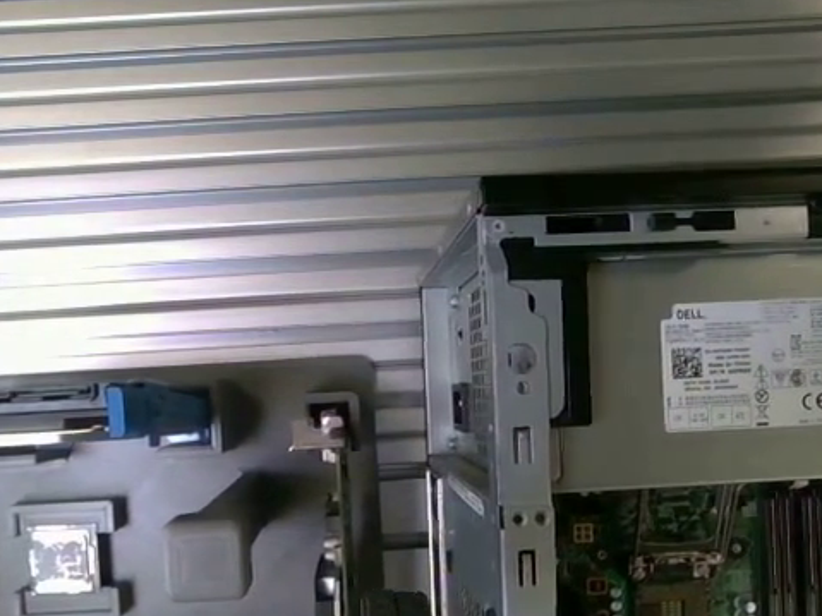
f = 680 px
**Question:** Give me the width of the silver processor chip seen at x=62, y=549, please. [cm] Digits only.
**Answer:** 3.7

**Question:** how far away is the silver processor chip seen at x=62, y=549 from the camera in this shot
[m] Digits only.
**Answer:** 0.361

